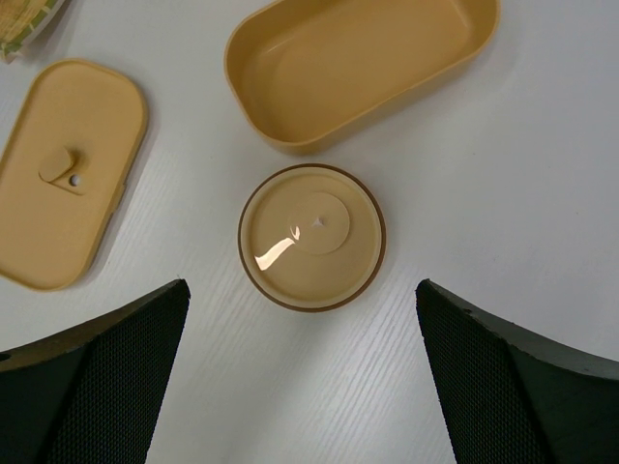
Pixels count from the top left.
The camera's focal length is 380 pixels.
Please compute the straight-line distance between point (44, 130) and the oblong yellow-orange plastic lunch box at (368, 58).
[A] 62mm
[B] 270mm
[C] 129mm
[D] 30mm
[B] 270mm
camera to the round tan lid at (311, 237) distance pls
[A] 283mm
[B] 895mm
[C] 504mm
[A] 283mm
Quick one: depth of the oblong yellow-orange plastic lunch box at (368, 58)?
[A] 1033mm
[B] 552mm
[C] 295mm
[C] 295mm
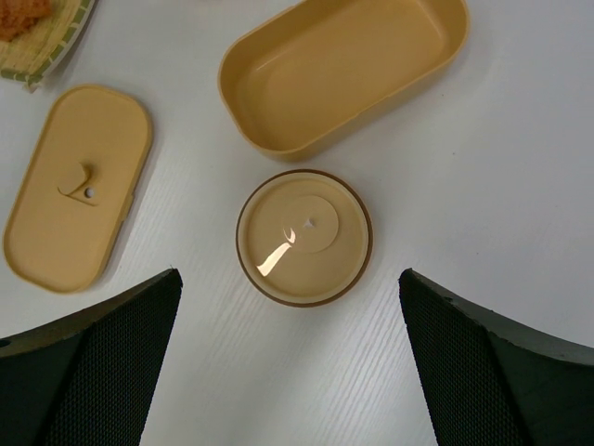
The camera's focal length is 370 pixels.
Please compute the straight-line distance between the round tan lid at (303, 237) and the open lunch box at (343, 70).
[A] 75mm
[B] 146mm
[B] 146mm
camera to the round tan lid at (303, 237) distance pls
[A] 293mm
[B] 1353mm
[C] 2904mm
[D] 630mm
[A] 293mm
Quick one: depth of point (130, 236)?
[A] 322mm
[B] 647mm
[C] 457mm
[A] 322mm
